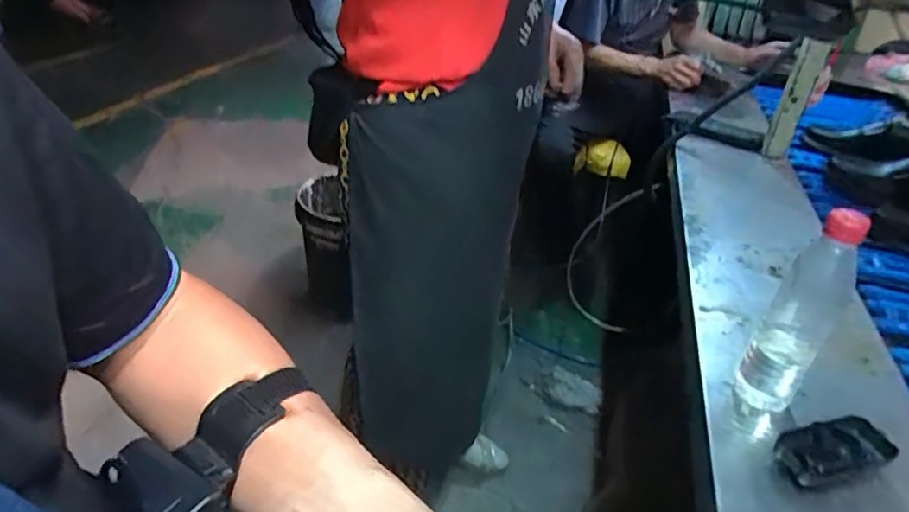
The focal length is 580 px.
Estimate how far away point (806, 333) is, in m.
0.545
